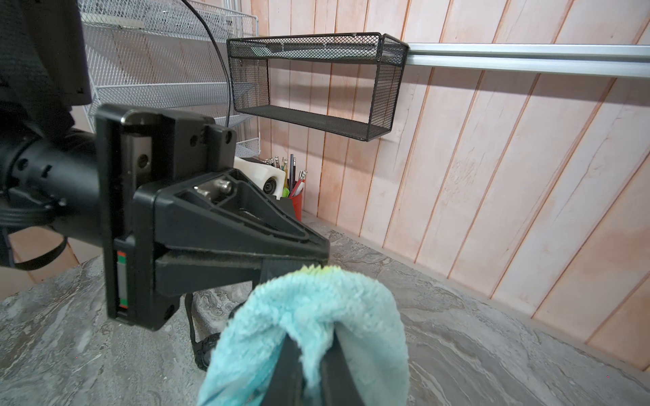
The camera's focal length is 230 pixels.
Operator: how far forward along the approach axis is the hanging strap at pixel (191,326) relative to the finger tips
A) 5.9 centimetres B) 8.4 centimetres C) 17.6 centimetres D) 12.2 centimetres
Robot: C) 17.6 centimetres
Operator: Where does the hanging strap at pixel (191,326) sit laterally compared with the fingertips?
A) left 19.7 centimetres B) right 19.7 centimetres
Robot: A) left 19.7 centimetres
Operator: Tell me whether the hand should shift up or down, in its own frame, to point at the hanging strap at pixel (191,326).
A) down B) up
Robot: A) down
